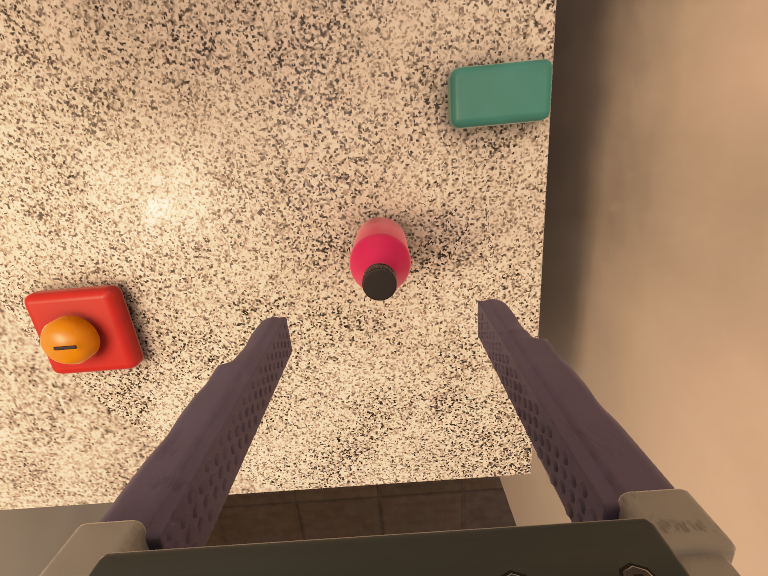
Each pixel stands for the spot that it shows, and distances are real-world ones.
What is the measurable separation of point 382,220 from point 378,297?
0.12 m

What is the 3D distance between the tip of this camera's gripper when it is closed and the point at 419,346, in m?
0.30

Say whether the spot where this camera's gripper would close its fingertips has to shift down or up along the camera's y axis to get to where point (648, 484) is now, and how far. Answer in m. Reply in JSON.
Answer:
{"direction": "down", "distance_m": 0.020}

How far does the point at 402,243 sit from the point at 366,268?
42 mm

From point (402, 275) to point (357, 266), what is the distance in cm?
3.8

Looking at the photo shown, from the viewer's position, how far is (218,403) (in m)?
0.11

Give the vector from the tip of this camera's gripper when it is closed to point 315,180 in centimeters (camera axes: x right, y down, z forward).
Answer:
(-6.9, -12.6, 22.9)

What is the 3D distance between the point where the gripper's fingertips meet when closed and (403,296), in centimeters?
27.3

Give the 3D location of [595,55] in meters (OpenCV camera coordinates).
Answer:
(0.279, -0.307, 0.513)

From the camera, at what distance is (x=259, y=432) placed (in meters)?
0.50

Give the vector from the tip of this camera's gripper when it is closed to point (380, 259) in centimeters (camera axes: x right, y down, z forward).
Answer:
(-0.2, -3.9, 14.1)

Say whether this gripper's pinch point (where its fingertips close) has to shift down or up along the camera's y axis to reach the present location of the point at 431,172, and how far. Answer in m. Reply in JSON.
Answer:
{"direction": "up", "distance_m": 0.133}

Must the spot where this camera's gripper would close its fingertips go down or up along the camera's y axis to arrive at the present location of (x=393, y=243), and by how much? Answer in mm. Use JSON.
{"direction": "up", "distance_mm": 53}

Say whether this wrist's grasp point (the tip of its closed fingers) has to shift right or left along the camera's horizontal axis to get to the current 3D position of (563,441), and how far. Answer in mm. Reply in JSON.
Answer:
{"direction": "right", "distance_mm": 40}

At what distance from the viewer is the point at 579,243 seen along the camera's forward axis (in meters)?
0.60

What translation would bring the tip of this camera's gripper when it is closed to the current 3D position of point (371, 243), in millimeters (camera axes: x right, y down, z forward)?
(-10, -53, 153)

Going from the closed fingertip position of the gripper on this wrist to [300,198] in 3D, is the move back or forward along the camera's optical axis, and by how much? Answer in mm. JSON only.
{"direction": "forward", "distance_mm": 235}

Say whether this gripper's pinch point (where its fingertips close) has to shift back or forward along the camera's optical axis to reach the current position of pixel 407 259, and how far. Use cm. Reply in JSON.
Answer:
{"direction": "forward", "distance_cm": 16.1}

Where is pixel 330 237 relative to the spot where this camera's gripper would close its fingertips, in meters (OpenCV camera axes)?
(-0.057, -0.071, 0.249)

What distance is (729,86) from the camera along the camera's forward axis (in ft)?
1.05
